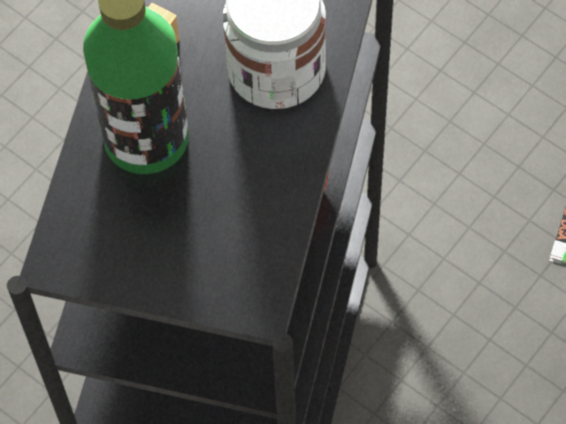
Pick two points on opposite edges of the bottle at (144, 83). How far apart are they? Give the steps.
Real size ≈ 6.2 cm
Opposite edges: (92, 91), (181, 78)
Size in pixels = √((181 − 92)² + (91 − 78)²) = 90 px
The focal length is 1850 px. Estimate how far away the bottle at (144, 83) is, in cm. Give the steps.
Depth = focal length × real size ÷ size in pixels = 1850 × 6.2 ÷ 90 = 127.4 cm
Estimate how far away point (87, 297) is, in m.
1.31
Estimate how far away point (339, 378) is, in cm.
194.0
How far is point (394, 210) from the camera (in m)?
2.04
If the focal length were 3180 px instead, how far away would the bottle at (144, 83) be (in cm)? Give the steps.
Depth = focal length × real size ÷ size in pixels = 3180 × 6.2 ÷ 90 = 219.1 cm
